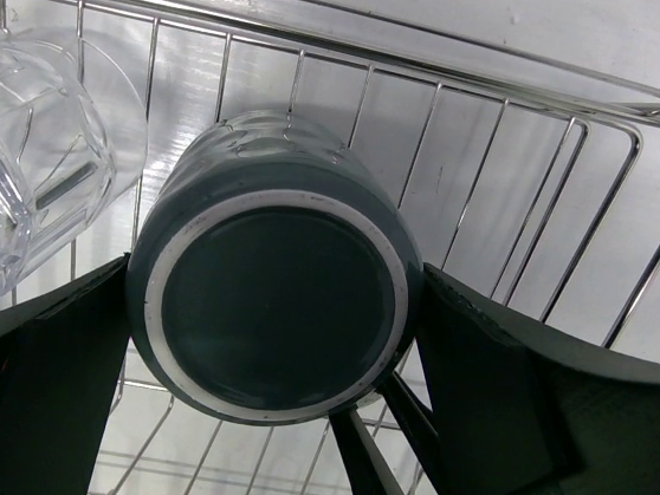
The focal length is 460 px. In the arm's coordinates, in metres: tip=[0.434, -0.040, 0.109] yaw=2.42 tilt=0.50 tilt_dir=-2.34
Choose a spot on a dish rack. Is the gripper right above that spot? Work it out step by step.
Dish rack: at (522, 163)
Spot straight below the gripper: (274, 269)
Error right in the image ≈ 0.124 m
Error up in the image ≈ 0.011 m
Image right, in the arm's axes = (cos(yaw), sin(yaw)) = (cos(2.42), sin(2.42)) = (-0.751, 0.661)
Image up, in the arm's axes = (-sin(yaw), cos(yaw)) = (-0.661, -0.751)
Move = error right · image right + error up · image up = 0.124 · (-0.751, 0.661) + 0.011 · (-0.661, -0.751) = (-0.100, 0.074) m
Goal = tip + move = (0.434, -0.040) + (-0.100, 0.074) = (0.334, 0.034) m
Distance to move = √((-0.100)² + 0.074²) = 0.124 m
Lined up (within 0.02 m)? 0.124 ≥ 0.02, so no
